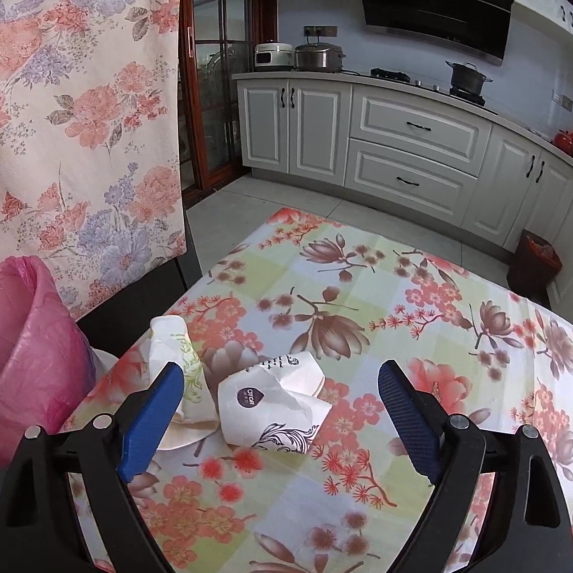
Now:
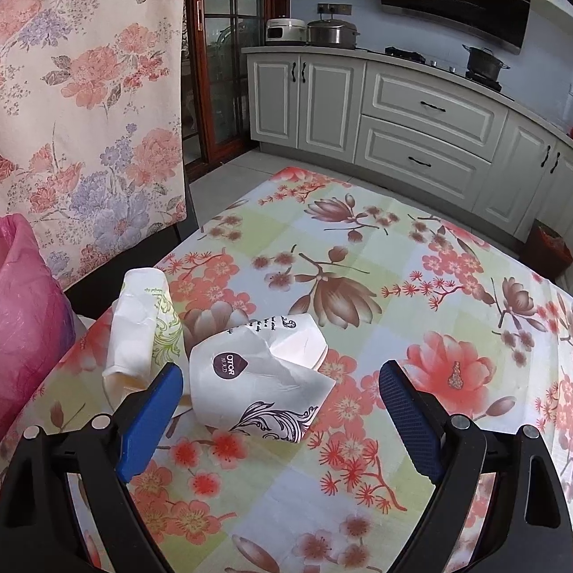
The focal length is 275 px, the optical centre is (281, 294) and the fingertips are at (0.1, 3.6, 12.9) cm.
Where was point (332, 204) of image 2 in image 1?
[324, 245]
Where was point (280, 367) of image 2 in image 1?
[288, 396]
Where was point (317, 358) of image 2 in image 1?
[316, 387]
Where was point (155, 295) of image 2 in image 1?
[179, 340]
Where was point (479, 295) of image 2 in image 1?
[457, 321]
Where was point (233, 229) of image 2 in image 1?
[238, 273]
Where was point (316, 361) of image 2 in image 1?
[316, 389]
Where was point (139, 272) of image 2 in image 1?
[163, 320]
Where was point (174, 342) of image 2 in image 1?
[196, 377]
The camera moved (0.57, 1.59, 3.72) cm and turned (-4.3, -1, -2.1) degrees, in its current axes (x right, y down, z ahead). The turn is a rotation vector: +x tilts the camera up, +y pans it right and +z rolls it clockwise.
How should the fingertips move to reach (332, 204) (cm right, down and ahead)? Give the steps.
In image 1: (324, 245)
Lens distortion: too large to triangulate
Depth ≈ 28.2 cm
Right of the camera ≈ 5.5 cm
Down from the camera ≈ -9.7 cm
Offset = (right, down, depth) - fingertips = (5.5, -9.7, 28.2) - (0.1, 3.6, 12.9) = (5.4, -13.3, 15.3) cm
Between the fingers? no
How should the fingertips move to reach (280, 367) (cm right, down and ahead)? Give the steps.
In image 1: (288, 396)
Lens distortion: small
Without the rotation = (288, 396) rotated by (4.3, 1, 2.1) degrees = (289, 373)
Disparity in x = 289 - 280 = 9 px, too small to triangulate
Depth ≈ 12.1 cm
Right of the camera = (x - centre x) × depth / focal length = (280 - 281) × 12.1 / 275 = 0.0 cm
Down from the camera = (y - centre y) × depth / focal length = (367 - 294) × 12.1 / 275 = 3.2 cm
Offset = (right, down, depth) - fingertips = (0.0, 3.2, 12.1) - (0.1, 3.6, 12.9) = (-0.1, -0.4, -0.8) cm
Between the fingers? yes
